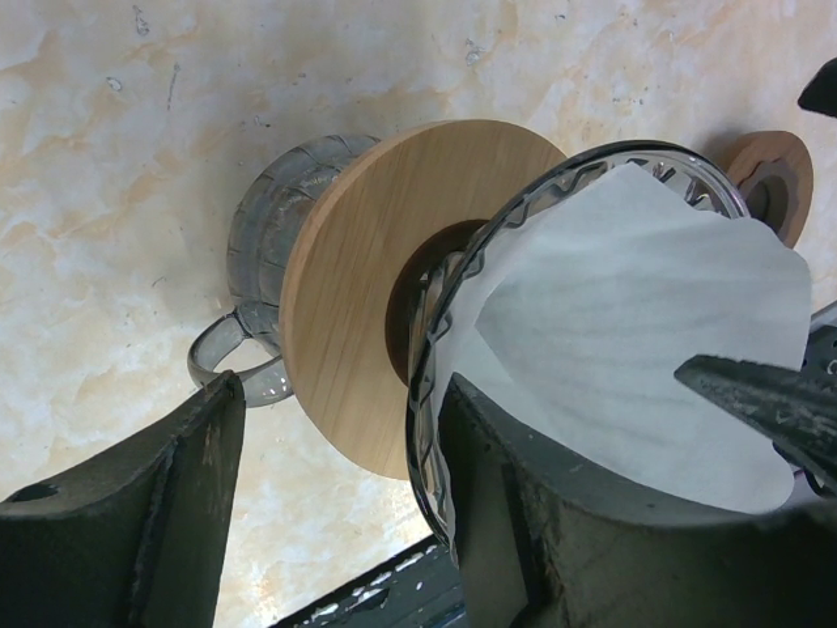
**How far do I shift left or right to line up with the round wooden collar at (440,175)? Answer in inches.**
1.1 in right

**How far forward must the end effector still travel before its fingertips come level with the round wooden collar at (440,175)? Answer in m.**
0.055 m

